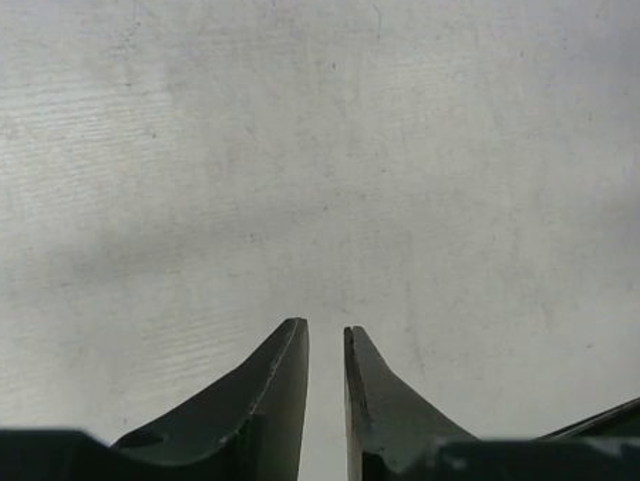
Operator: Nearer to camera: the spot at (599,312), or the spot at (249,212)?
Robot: spot at (249,212)
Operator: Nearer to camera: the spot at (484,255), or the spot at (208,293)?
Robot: spot at (208,293)
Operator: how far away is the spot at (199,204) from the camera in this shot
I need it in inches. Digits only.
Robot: 11.7
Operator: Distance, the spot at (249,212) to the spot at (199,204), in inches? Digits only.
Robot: 1.1
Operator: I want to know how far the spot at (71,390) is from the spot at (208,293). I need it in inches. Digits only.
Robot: 3.3
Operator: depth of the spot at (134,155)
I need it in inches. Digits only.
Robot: 11.2
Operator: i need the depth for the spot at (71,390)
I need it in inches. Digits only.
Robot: 11.1
